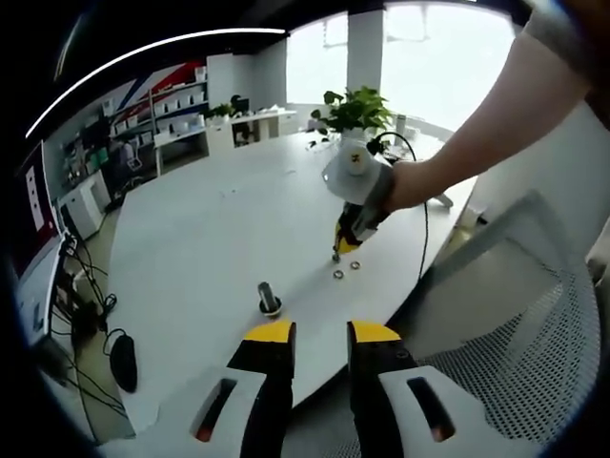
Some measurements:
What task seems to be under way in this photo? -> Picking up small metal hardware
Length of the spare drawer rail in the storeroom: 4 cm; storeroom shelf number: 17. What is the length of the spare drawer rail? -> 4 cm
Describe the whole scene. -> A wide fisheye view shows a large white table in a bright office or workshop, with gripper jaws tipped in yellow at the bottom edge. A person's arm reaches in from the right, holding a hand-held device over some small metal rings, and a bolt-like metal piece stands nearby on the table. Leafy plants, shelves and bright windows are in the background.
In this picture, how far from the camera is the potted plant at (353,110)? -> Approximately 86.0 centimeters.
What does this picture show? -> A hand holds a gripper-like device over small metal parts on a white table, seen from a camera above another gripper with yellow-tipped jaws.
